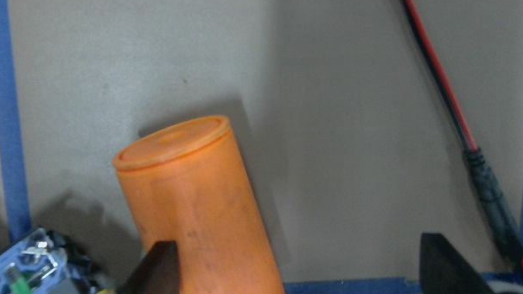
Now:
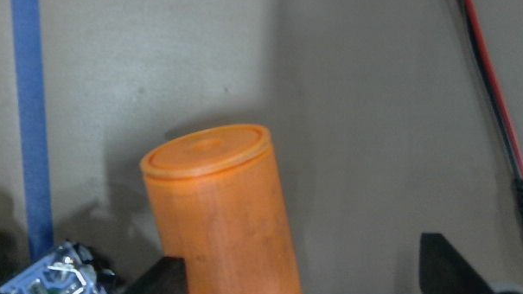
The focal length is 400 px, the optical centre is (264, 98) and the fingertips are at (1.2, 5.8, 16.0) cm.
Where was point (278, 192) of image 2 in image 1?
[242, 170]
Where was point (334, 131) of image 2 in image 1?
[290, 112]
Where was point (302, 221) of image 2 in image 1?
[271, 196]
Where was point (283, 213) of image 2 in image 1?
[249, 189]
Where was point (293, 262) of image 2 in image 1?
[264, 234]
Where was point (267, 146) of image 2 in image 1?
[227, 129]
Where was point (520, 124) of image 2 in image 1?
[464, 98]
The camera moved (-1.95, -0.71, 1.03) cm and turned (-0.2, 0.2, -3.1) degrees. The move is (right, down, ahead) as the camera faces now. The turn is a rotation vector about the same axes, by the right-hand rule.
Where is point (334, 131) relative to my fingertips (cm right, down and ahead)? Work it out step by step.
Match in image 1: (290, 112)
Lens distortion: small
Corrected for the turn = (290, 112) rotated by (0.2, -0.2, 3.1) degrees = (288, 112)
Parallax in x = 288 − 334 = -46 px
Pixels from centre = 288 − 264 = 24 px
Depth = (focal length × move right − pixels from centre × move ahead) / parallax = (400 × (-1.95) − 24 × 1.03) / (-46) = (-780 − 24.72) / (-46) = -804.72 / (-46) = 17.5 cm
Right of the camera = (x − centre x) × depth / focal length = (334 − 264) × 17.5 / 400 = 3.1 cm
Down from the camera = (y − centre y) × depth / focal length = (131 − 98) × 17.5 / 400 = 1.4 cm
Offset = (right, down, depth) − fingertips = (3.1, 1.4, 17.5) − (1.2, 5.8, 16.0) = (1.9, -4.4, 1.5) cm
Would the fingertips close on that exact spot? no
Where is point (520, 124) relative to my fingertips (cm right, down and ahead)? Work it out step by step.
Match in image 1: (464, 98)
Lens distortion: small
Corrected for the turn = (464, 98) rotated by (0.2, -0.2, 3.1) degrees = (462, 107)
Parallax in x = 462 − 520 = -58 px
Pixels from centre = 462 − 264 = 198 px
Depth = (focal length × move right − pixels from centre × move ahead) / parallax = (400 × (-1.95) − 198 × 1.03) / (-58) = (-780 − 203.94) / (-58) = -983.94 / (-58) = 17.0 cm
Right of the camera = (x − centre x) × depth / focal length = (520 − 264) × 17.0 / 400 = 10.9 cm
Down from the camera = (y − centre y) × depth / focal length = (124 − 98) × 17.0 / 400 = 1.1 cm
Offset = (right, down, depth) − fingertips = (10.9, 1.1, 17.0) − (1.2, 5.8, 16.0) = (9.7, -4.7, 1.0) cm
Would the fingertips close on that exact spot? no
